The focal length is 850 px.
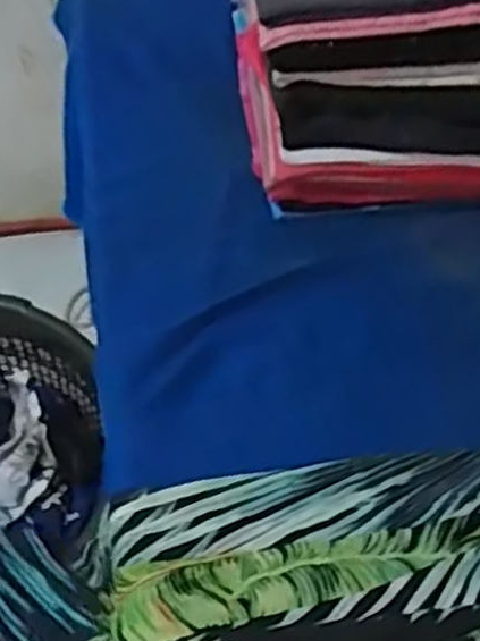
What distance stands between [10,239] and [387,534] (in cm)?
140.5

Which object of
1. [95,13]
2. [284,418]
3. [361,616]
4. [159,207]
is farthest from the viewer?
[95,13]

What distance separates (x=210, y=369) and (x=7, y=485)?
685 mm

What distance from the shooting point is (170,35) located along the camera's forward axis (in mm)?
706

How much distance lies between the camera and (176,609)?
1.501ft

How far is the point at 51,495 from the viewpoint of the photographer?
3.821 ft

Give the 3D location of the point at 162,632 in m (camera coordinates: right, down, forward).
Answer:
(-0.043, 0.171, 0.449)

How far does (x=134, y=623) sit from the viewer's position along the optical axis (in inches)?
18.04

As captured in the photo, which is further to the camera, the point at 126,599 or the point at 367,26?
the point at 367,26

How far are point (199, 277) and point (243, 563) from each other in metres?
0.204

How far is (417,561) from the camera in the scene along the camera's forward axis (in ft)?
1.571

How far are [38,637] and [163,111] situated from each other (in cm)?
38.0

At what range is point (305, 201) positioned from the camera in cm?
63.1

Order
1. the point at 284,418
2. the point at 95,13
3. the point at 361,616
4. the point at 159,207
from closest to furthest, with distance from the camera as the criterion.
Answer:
the point at 361,616 → the point at 284,418 → the point at 159,207 → the point at 95,13

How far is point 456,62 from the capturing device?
0.562m

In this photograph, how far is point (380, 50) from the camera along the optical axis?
558mm

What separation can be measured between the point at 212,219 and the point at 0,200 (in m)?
1.229

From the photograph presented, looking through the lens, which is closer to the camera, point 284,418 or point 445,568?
point 445,568

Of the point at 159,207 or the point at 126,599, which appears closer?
the point at 126,599

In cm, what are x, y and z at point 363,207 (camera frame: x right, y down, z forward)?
(9.0, -7.9, 63.5)

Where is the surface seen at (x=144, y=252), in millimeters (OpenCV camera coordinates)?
(-63, -42, 603)

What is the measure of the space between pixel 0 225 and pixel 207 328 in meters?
1.298

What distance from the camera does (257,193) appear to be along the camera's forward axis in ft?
2.089
